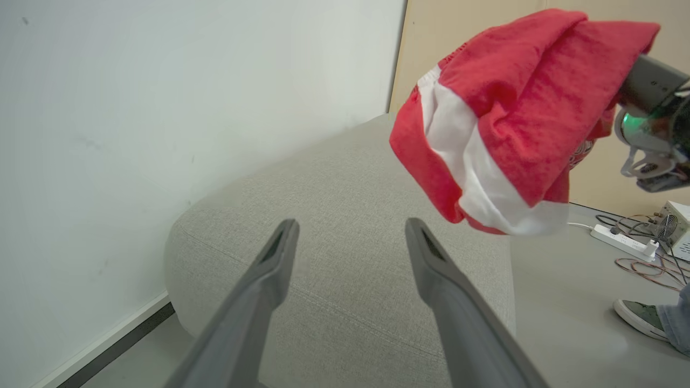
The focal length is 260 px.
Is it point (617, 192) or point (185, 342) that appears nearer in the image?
point (185, 342)

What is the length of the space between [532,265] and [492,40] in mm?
996

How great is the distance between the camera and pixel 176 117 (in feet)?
1.659

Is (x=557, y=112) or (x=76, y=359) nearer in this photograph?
(x=557, y=112)

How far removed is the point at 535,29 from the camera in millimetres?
142

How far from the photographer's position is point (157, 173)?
50.7 cm

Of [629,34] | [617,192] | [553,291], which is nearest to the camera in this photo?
[629,34]

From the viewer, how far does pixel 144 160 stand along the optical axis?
18.77 inches

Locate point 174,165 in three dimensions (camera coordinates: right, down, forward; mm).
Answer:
(-350, -85, 533)

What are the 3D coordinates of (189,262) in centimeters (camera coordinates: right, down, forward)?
(-24.1, 8.8, 40.4)

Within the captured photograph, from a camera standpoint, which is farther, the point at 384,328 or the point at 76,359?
the point at 76,359

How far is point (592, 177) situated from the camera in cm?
121.1

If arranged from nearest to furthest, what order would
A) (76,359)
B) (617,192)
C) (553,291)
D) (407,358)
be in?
(407,358) < (76,359) < (553,291) < (617,192)

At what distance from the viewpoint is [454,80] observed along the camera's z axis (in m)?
0.151

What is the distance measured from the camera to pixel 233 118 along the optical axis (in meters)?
0.627

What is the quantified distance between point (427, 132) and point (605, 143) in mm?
1490

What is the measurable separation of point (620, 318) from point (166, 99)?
1.286 m

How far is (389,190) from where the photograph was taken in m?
0.497

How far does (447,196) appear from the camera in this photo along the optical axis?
0.167 meters

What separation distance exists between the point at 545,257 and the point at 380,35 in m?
1.120

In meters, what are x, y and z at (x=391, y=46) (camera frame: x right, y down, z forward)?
(0.225, -0.781, 1.264)

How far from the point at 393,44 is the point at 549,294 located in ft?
4.129

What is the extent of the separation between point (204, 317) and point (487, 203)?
0.444 metres
